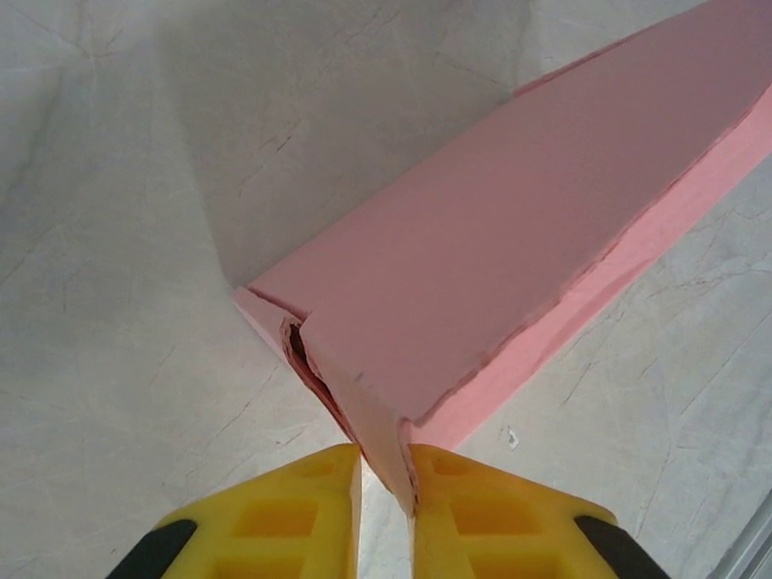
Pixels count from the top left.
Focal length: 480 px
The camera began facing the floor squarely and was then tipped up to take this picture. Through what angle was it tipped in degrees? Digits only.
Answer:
21
